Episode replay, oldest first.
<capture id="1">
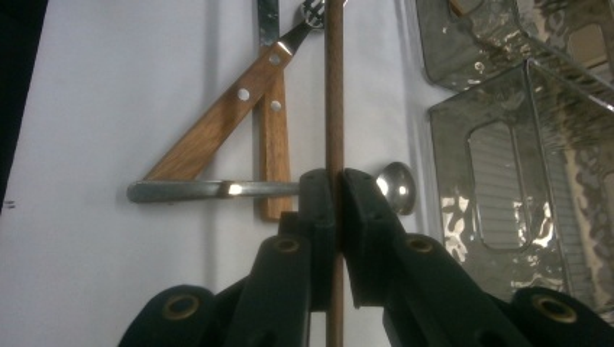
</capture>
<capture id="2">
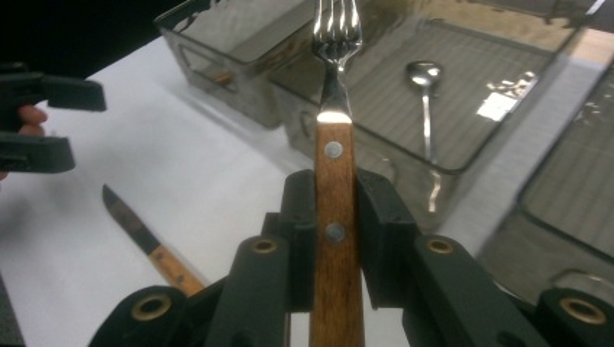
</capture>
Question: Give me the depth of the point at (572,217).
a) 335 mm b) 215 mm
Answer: b) 215 mm

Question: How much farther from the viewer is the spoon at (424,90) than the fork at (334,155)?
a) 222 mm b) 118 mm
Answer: a) 222 mm

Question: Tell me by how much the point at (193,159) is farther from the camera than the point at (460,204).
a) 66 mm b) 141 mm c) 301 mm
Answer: a) 66 mm

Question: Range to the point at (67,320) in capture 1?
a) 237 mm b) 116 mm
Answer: b) 116 mm

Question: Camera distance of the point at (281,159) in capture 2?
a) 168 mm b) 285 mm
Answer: b) 285 mm

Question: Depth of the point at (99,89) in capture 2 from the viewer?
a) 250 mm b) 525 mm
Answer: a) 250 mm

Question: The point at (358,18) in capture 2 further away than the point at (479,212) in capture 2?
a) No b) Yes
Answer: a) No

